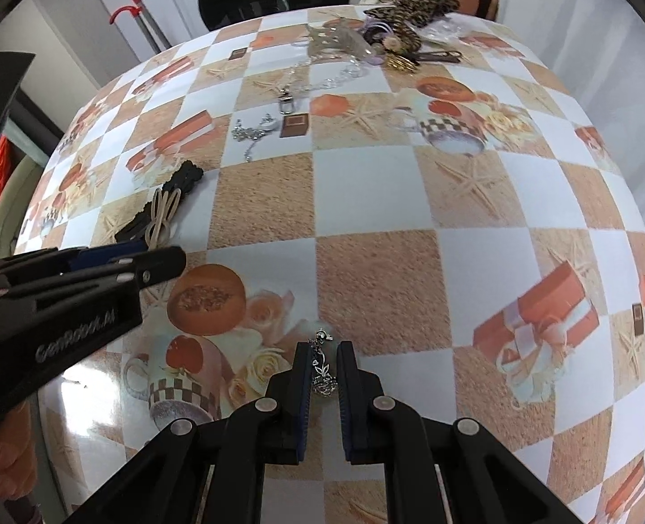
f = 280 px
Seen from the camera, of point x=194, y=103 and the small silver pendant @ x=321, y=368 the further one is point x=194, y=103.
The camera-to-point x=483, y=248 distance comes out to one hundred thirty-seven millimetres.
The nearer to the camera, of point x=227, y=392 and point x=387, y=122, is point x=227, y=392.
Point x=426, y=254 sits one hundred thirty-nine millimetres from the camera.
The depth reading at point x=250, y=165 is one hundred seventy-five millimetres.
